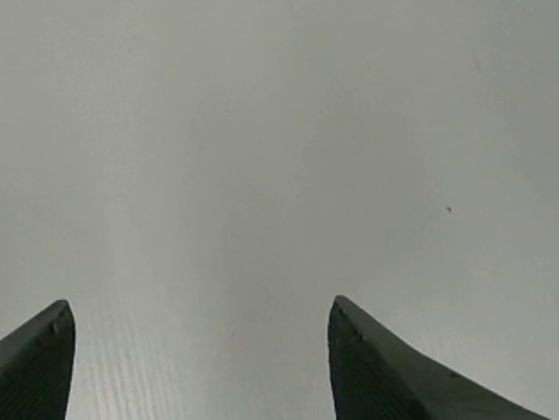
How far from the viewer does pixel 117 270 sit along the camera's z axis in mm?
364

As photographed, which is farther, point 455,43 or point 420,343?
point 455,43

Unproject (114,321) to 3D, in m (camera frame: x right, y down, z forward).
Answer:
(-0.090, 0.061, 0.359)

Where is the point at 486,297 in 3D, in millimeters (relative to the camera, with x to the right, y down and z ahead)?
(112, 48, 381)

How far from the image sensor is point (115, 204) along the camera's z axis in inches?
14.56

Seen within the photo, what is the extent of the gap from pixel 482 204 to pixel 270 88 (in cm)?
13.6

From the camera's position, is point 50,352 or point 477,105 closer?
point 50,352

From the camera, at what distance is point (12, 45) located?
0.38 metres

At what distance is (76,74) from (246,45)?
0.328 feet

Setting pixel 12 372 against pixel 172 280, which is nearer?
pixel 12 372

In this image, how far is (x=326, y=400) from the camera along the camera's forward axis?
1.189ft

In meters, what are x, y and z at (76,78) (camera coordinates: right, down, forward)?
(-0.118, -0.076, 0.381)

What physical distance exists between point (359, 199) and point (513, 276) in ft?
0.31

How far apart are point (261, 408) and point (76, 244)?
0.443ft

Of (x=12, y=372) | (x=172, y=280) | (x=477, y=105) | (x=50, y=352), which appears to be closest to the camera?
(x=12, y=372)

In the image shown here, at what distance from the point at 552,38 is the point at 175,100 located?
223 millimetres

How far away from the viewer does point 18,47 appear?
381mm

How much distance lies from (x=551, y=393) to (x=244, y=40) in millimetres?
259

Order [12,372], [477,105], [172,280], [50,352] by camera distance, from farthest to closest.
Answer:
[477,105]
[172,280]
[50,352]
[12,372]

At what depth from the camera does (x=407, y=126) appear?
394 mm

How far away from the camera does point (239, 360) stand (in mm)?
362

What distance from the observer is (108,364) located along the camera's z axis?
35.4cm

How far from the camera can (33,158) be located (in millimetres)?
370
